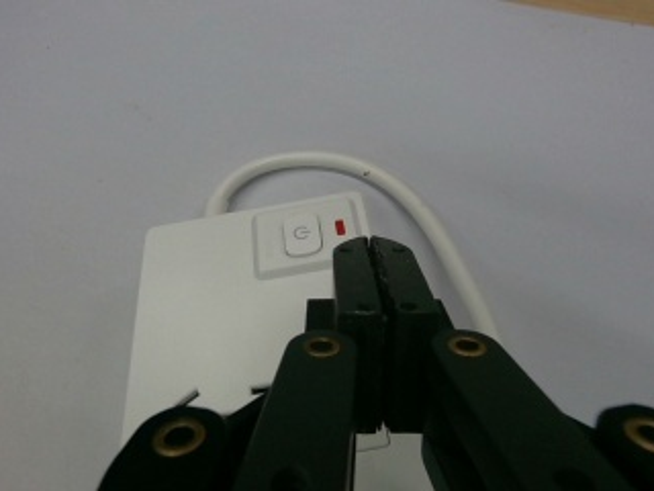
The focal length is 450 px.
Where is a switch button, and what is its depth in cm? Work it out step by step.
Pixel: (303, 234)
Edge pixels: (285, 235), (319, 235)
Apparent size = 319 − 285 = 34 px
Actual size ≈ 1.2 cm
Depth = focal length × actual size / apparent size = 450 × 1.2 / 34 = 15.9 cm
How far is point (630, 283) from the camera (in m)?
0.162
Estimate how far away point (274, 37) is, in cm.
27.7
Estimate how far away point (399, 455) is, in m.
0.110
